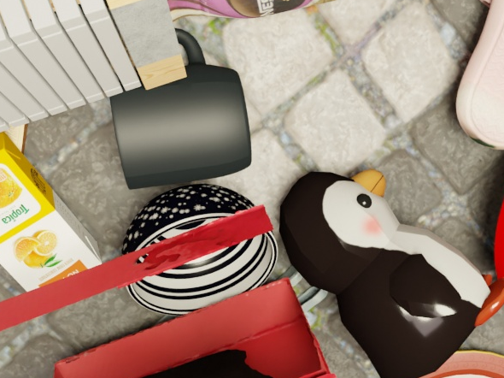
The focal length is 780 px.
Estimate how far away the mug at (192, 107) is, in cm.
59.9
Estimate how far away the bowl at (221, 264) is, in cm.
62.9
